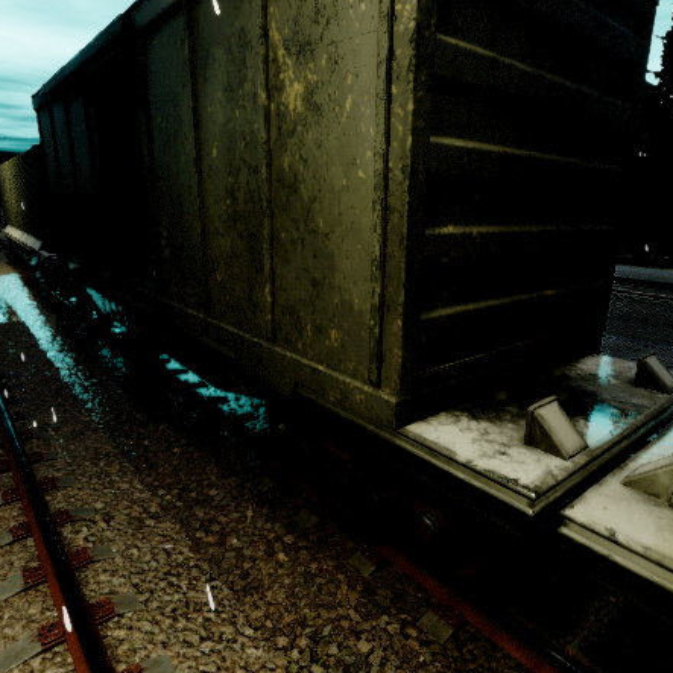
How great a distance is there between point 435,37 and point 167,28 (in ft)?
11.6

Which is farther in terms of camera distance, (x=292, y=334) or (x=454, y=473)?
(x=292, y=334)

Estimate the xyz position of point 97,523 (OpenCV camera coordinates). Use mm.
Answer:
(-2177, 1718, 4613)

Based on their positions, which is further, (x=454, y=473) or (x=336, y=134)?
(x=336, y=134)

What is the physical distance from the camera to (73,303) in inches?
563

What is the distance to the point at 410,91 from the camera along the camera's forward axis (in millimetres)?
2612

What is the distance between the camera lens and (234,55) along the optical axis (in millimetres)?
4035

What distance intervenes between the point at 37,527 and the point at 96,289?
481 cm

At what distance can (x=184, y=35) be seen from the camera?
459 centimetres

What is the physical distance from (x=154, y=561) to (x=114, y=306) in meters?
5.88

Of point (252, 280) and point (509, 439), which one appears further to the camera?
point (252, 280)

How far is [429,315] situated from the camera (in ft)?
10.2

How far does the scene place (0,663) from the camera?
10.6 ft

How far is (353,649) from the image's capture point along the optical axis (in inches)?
129

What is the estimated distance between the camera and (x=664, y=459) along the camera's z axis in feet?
8.19

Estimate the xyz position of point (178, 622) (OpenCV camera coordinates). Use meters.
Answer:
(-1.12, 2.04, 3.54)

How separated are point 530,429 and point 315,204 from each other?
209 cm

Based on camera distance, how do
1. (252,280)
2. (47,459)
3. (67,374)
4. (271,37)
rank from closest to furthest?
(271,37) < (252,280) < (47,459) < (67,374)

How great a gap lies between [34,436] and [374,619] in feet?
16.0

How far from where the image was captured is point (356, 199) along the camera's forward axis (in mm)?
3121

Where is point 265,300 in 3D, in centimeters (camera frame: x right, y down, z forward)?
(-59, -31, 416)

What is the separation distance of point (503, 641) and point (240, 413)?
4.61 metres

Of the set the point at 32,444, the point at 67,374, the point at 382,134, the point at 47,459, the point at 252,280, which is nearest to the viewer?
the point at 382,134
